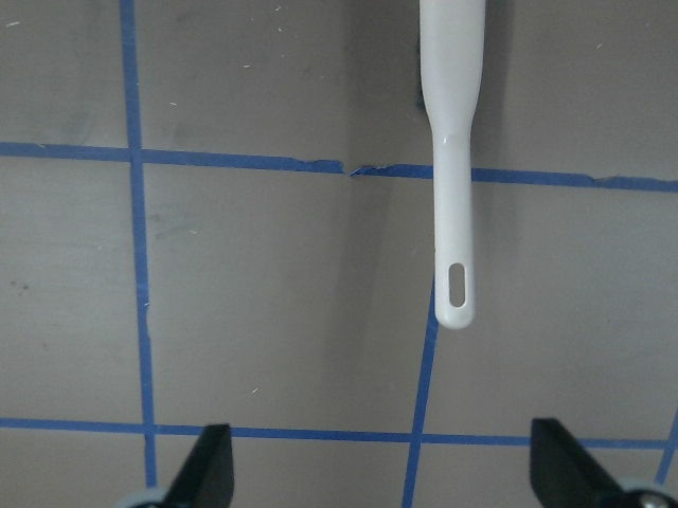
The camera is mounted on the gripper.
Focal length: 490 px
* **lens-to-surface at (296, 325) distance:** 40.8 centimetres.
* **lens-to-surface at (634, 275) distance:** 40.1 centimetres.
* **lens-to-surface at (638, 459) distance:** 45.9 centimetres.
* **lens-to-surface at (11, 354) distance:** 41.0 centimetres.
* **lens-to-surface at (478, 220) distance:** 38.3 centimetres.
